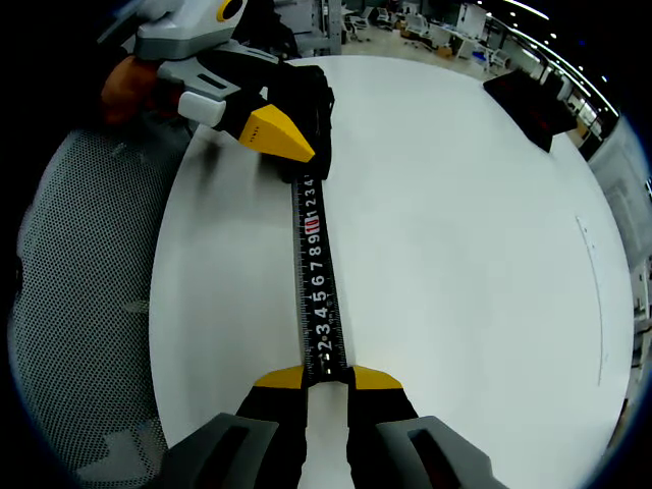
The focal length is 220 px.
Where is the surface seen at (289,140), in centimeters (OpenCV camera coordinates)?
(-2.6, -7.9, 12.6)

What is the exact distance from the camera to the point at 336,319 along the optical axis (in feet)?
0.382

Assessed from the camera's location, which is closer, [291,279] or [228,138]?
[291,279]

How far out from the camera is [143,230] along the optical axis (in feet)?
0.557

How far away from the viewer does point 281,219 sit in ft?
0.532

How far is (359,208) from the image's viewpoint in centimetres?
16.3

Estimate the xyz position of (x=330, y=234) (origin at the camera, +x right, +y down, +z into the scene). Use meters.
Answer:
(0.001, -0.018, 0.156)

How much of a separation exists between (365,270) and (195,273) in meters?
0.132

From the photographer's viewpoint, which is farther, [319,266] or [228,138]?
[228,138]

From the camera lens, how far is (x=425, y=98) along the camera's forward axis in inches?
8.62

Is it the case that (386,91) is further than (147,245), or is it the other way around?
(386,91)

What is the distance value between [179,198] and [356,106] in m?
0.220

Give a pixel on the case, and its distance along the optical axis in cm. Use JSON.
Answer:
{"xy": [311, 113], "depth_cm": 13.9}

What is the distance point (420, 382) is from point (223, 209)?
20.5 centimetres

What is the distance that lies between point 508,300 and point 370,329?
0.415ft

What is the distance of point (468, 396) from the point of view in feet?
0.370

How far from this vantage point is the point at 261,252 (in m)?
0.154

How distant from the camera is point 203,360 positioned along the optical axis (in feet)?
0.419

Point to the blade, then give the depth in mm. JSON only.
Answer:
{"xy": [318, 295], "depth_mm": 121}
